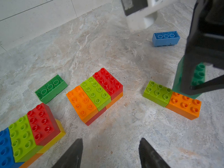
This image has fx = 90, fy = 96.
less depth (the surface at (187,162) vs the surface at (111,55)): The surface at (187,162)
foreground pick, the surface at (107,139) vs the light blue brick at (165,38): The surface at (107,139)
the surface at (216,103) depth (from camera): 180mm
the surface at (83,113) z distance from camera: 156mm
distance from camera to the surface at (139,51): 278mm
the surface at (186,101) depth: 168mm
